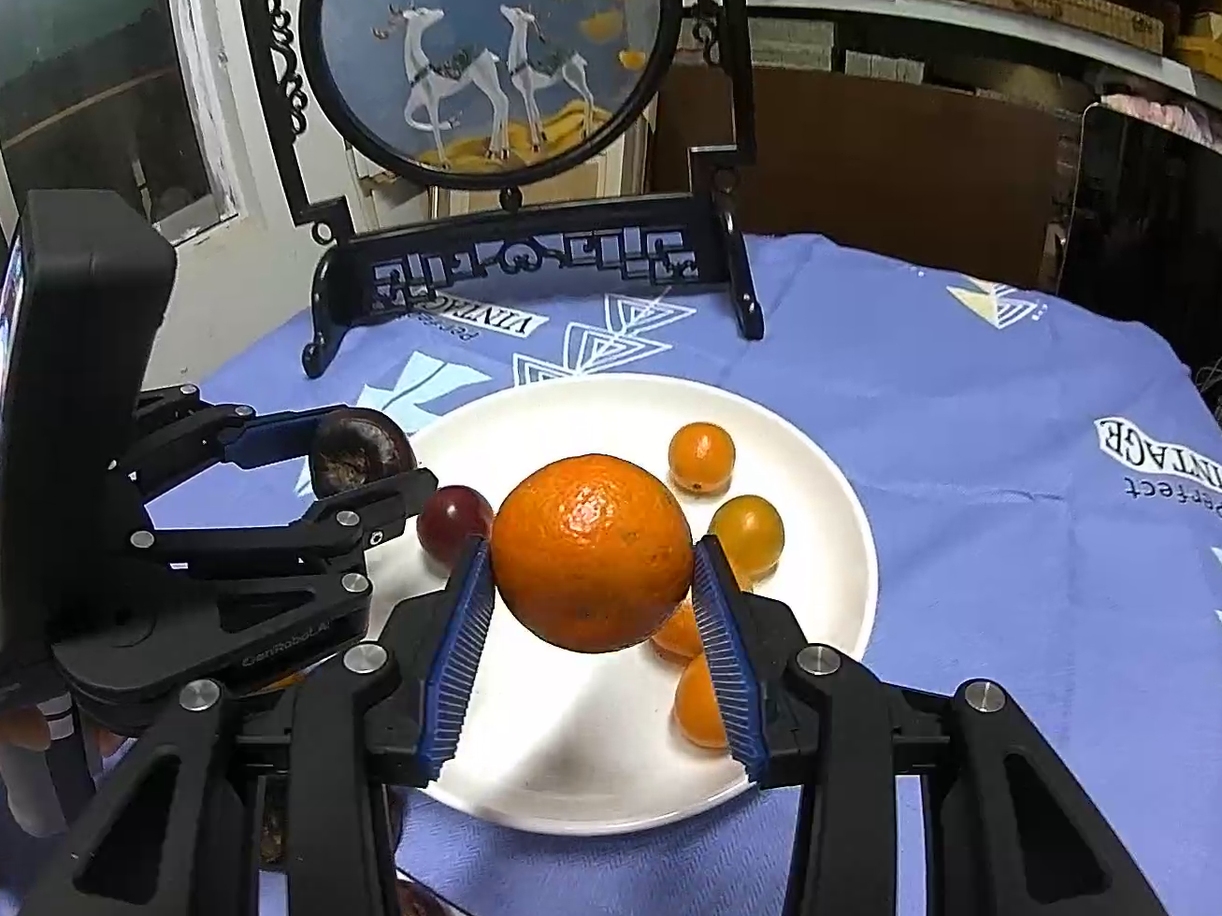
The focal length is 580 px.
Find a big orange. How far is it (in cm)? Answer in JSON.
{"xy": [593, 551], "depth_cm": 10.6}
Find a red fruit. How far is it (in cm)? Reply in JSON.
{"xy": [458, 512], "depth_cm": 26.1}
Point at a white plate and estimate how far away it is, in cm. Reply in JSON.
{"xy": [572, 744], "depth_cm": 20.0}
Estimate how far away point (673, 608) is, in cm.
11.3
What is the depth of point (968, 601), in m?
0.222
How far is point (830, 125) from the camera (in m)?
0.940
